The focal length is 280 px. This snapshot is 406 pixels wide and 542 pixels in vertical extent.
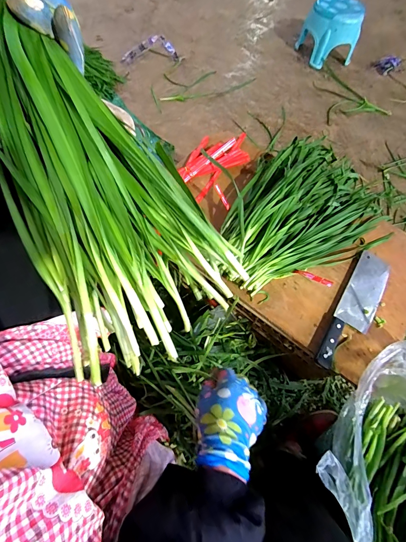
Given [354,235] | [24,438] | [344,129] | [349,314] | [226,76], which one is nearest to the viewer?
[24,438]

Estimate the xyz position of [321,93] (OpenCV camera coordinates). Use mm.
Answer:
(535, -799, 1243)

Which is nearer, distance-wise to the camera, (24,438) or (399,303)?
(24,438)

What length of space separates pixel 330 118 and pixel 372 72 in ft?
1.463

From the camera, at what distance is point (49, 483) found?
23.1 centimetres

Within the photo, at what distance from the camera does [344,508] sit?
0.361 m

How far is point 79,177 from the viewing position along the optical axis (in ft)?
0.668

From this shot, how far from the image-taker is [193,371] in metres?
0.547

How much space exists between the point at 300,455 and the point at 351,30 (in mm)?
1623

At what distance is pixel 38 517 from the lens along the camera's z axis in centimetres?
20.9

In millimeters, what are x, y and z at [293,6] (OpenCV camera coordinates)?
(527, -1536, 1607)

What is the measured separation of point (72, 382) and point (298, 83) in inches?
58.29

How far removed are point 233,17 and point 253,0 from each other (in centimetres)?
21.8

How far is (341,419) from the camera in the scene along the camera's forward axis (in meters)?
0.446

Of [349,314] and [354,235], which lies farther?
[354,235]

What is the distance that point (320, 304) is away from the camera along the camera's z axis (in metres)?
0.542

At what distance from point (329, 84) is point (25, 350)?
155.4 cm

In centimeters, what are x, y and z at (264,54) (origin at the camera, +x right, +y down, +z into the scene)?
(31.0, -109.5, 140.2)

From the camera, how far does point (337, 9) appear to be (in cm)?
119.5

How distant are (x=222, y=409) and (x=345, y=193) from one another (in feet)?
1.807

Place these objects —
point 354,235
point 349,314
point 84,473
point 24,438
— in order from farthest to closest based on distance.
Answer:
point 354,235, point 349,314, point 84,473, point 24,438

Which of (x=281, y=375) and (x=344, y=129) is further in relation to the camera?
(x=344, y=129)

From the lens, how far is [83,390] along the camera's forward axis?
14.82 inches
